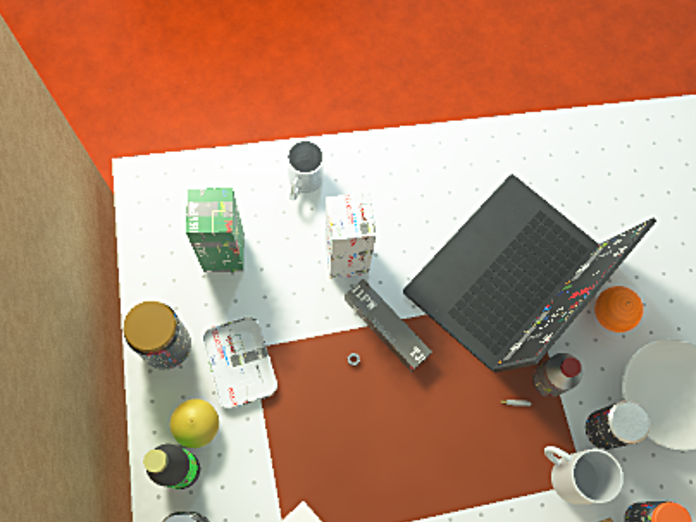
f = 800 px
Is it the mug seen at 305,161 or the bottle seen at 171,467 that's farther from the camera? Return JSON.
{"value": "mug"}

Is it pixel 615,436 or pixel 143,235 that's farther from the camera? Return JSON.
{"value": "pixel 143,235"}

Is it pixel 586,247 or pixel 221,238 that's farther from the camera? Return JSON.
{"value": "pixel 586,247"}

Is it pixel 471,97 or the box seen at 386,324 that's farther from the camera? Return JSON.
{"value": "pixel 471,97"}

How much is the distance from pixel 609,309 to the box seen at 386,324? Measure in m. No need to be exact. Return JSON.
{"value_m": 0.4}

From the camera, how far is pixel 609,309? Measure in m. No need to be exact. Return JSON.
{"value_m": 1.3}

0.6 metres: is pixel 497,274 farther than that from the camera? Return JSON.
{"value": true}

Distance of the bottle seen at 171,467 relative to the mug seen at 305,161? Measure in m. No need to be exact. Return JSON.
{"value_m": 0.6}

